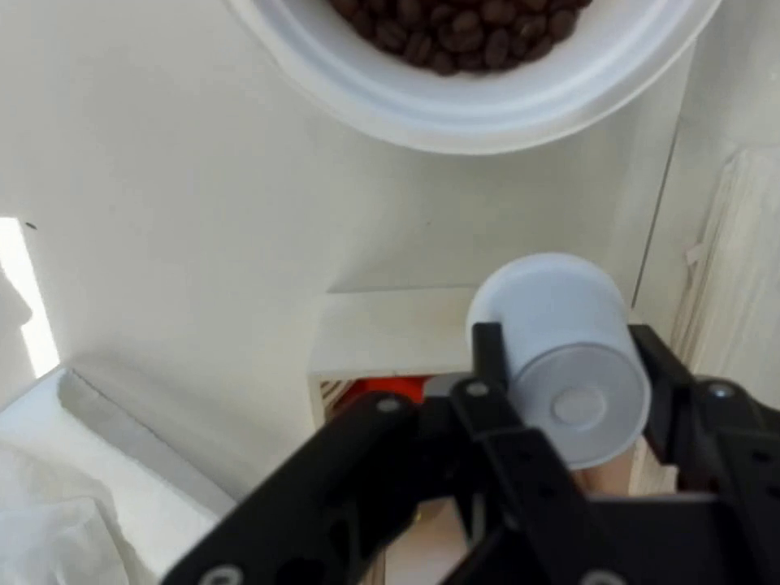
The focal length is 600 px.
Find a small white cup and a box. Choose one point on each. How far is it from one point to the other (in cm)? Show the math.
Small white cup: at (560, 309), depth ≈ 15.4 cm
Box: at (391, 333), depth ≈ 23.3 cm
Offset in the image plane ≈ 5.3 cm
Depth offset = 23.3 − 15.4 = 7.9 cm
Distance = √(offset in the image plane² + depth offset²) = √(5.3² + 7.9²) = 9.5 cm
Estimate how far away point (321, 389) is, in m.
0.223
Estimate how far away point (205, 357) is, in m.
0.276
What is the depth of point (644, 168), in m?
0.252
